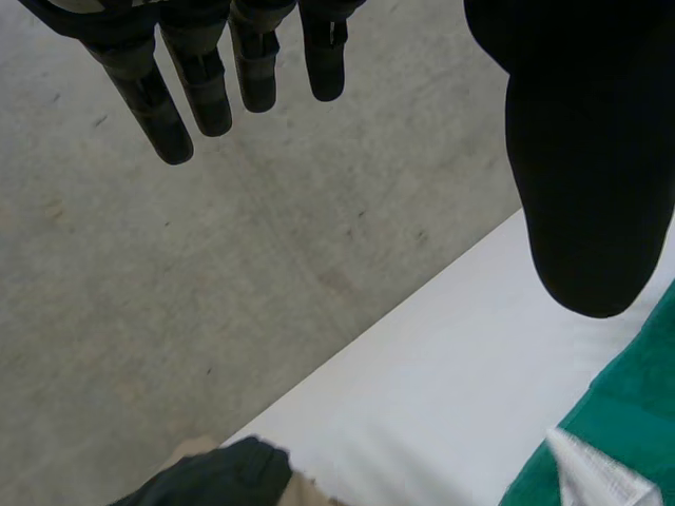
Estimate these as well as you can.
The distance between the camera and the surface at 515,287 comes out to 51 cm.
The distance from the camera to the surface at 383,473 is 35 cm.
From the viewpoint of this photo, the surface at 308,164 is 68 cm away.
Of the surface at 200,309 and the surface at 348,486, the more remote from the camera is the surface at 200,309.
